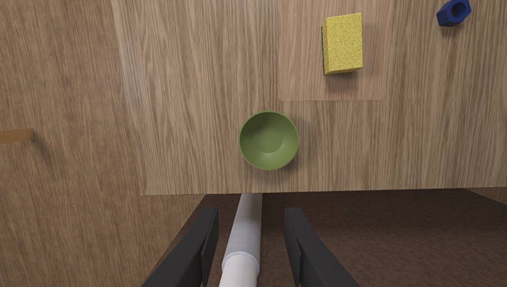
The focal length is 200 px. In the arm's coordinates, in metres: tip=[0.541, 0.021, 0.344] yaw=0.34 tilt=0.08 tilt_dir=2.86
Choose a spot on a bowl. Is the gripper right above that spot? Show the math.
Bowl: at (268, 140)
Where the gripper would land: (261, 144)
Gap right in the picture ≈ 0.017 m
Gap up in the picture ≈ 0.009 m
Picture right, in the arm's axes = (cos(yaw), sin(yaw)) = (cos(0.34), sin(0.34)) = (0.943, 0.333)
Picture up, in the arm's axes = (-sin(yaw), cos(yaw)) = (-0.333, 0.943)
Move = gap right × picture right + gap up × picture up = 0.017 × (0.943, 0.333) + 0.009 × (-0.333, 0.943) = (0.013, 0.014) m
Goal = tip + move = (0.541, 0.021) + (0.013, 0.014) = (0.554, 0.035) m
Distance to move = √(0.013² + 0.014²) = 0.019 m
Lined up (within 0.02 m)? 0.019 < 0.02, so yes
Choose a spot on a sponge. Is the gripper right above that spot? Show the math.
Sponge: at (342, 44)
Where the gripper would land: (261, 144)
Gap right in the picture ≈ 0.143 m
Gap up in the picture ≈ 0.189 m
Picture right, in the arm's axes = (cos(yaw), sin(yaw)) = (cos(0.34), sin(0.34)) = (0.943, 0.333)
Picture up, in the arm's axes = (-sin(yaw), cos(yaw)) = (-0.333, 0.943)
Move = gap right × picture right + gap up × picture up = 0.143 × (0.943, 0.333) + 0.189 × (-0.333, 0.943) = (0.072, 0.226) m
Goal = tip + move = (0.541, 0.021) + (0.072, 0.226) = (0.613, 0.247) m
Distance to move = √(0.072² + 0.226²) = 0.237 m
Lined up (within 0.02 m)? 0.237 ≥ 0.02, so no
